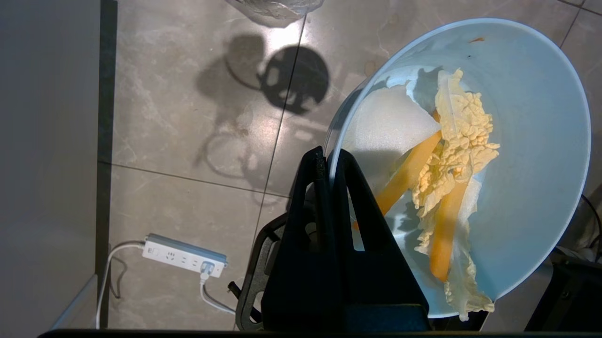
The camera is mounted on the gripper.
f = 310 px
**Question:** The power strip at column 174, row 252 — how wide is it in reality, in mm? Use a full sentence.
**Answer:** Edge to edge, the power strip at column 174, row 252 spans 66 mm.

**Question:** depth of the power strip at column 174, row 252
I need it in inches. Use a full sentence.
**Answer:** The depth of the power strip at column 174, row 252 is 32.2 in.

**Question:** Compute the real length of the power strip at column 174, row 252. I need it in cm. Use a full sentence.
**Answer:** The span of the power strip at column 174, row 252 along its longest direction is 21.8 cm.

